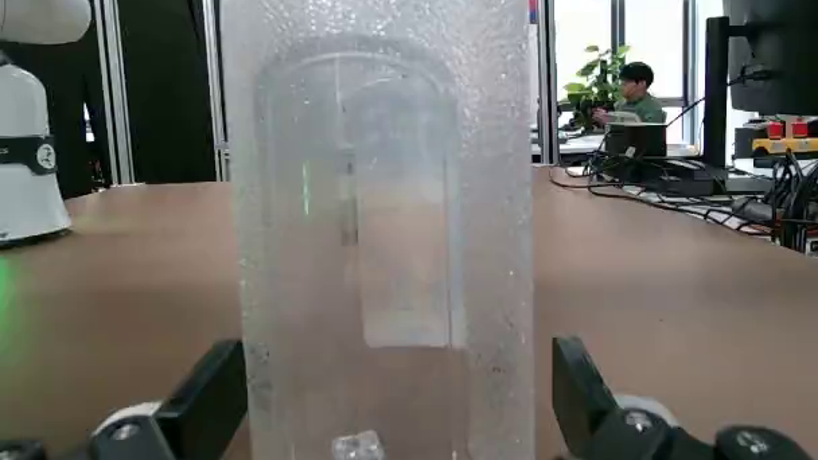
Vertical direction from the tool axis to the bottle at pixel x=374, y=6 in wrist view: up
the bottle lateral position vs fingertips: left 0.4 centimeters
